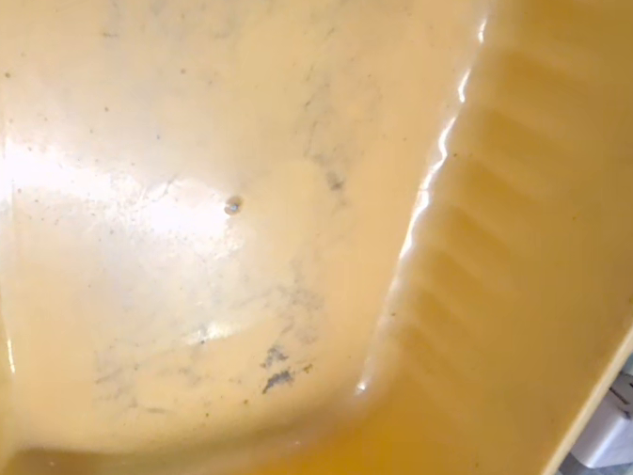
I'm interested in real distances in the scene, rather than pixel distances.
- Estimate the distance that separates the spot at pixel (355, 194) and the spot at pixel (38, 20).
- About 0.099 metres
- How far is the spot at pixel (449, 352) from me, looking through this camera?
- About 0.216 metres
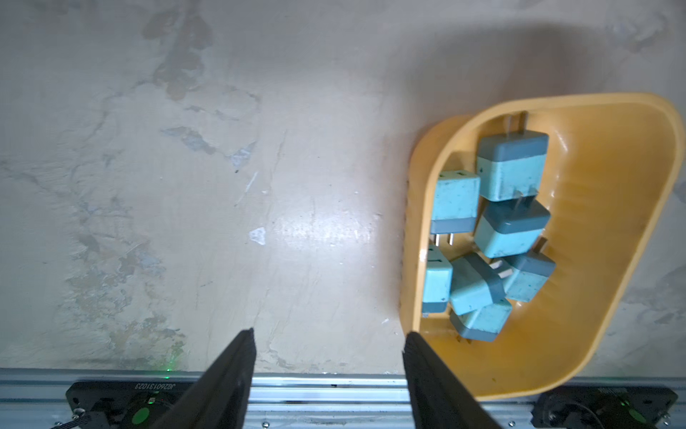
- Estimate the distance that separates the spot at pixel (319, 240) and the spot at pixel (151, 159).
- About 0.155 metres
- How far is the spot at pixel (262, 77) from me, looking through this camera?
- About 0.181 metres
